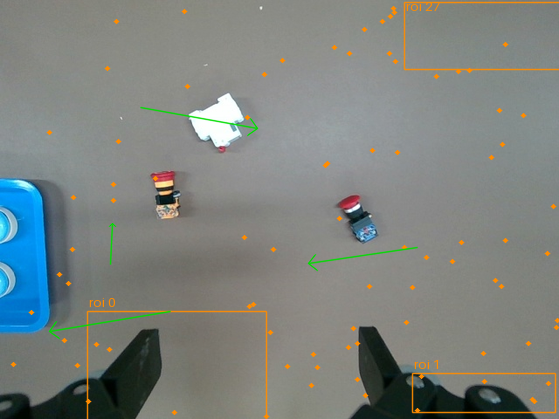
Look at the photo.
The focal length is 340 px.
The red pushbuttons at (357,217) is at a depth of 0.573 m.
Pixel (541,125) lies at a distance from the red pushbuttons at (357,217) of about 0.362 m.
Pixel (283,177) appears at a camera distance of 0.585 m.
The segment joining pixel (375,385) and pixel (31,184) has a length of 0.619 m.
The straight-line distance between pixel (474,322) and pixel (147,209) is 0.636 m.
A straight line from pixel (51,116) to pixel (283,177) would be 0.402 m long.
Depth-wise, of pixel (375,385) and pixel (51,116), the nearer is pixel (375,385).
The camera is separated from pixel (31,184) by 0.543 m.
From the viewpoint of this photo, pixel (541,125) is 0.583 m away.
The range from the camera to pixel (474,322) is 0.631 m.
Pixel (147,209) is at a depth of 0.585 m.
